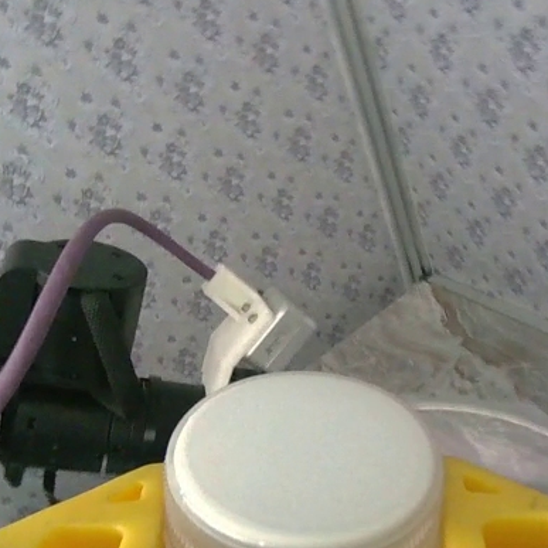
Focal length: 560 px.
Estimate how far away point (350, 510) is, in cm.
6.2
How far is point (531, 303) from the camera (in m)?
0.780
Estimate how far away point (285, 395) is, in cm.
8.4
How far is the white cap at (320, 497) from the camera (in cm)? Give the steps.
Real size ≈ 3.3 cm
Opposite edges: (166, 496), (439, 498)
Size in the image = √((439 − 166)² + (498 − 496)²) = 273 px
Depth = focal length × real size ÷ size in the image = 560 × 3.3 ÷ 273 = 6.8 cm
